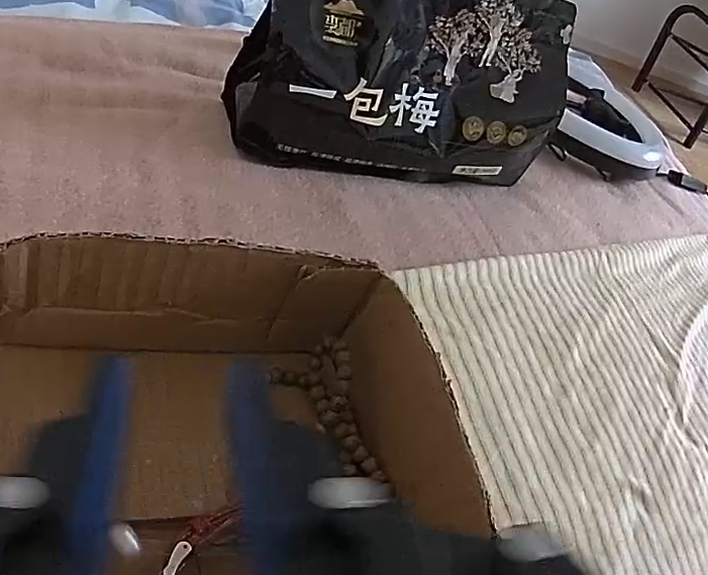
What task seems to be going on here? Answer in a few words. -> Picking or placing items in a box
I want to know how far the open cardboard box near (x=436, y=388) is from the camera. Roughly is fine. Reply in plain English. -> It's 232 mm away.
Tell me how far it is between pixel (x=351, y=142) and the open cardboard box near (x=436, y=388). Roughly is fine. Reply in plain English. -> Around 207 mm.
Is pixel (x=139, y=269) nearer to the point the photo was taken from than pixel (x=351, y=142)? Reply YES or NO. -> YES
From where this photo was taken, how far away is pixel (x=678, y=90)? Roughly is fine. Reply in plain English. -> It's roughly 2130 mm from the lens.
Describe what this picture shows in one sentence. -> A gripper with blue fingers is over an open cardboard box holding a string of brown beads and a red item, with a black printed bag and a white ring-shaped object behind it on a pink cloth.
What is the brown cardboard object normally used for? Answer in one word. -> Storage
